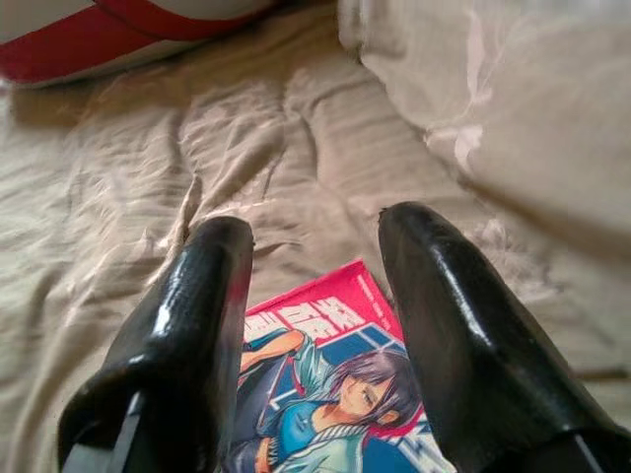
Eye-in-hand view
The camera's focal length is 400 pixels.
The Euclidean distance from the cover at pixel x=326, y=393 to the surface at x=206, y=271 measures 19.4 centimeters.
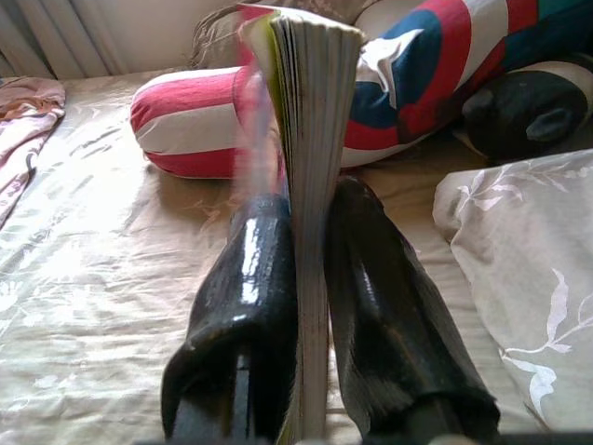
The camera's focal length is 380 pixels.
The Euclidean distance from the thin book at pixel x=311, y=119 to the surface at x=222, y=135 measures 59.6 centimeters.
